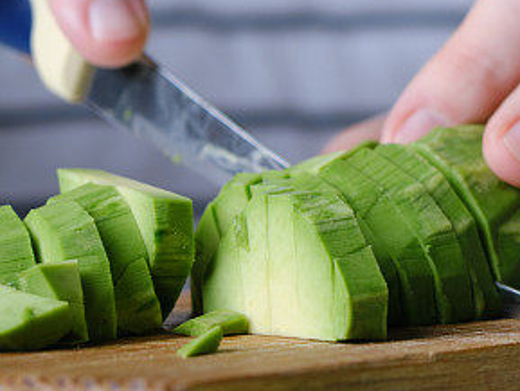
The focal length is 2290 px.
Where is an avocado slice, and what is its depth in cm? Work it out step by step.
Location: (297, 265)
Opposite edges: (222, 217), (384, 325)
Span in the image = √((384 - 222)² + (325 - 217)²) = 195 px
Physical span ≈ 3.9 cm
Depth = focal length × physical span / span in the image = 2290 × 3.9 / 195 = 45.8 cm
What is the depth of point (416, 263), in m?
0.476
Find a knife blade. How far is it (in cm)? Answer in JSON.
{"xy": [225, 148], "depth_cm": 53.1}
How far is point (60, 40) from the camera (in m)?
0.526
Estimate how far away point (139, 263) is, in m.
0.472
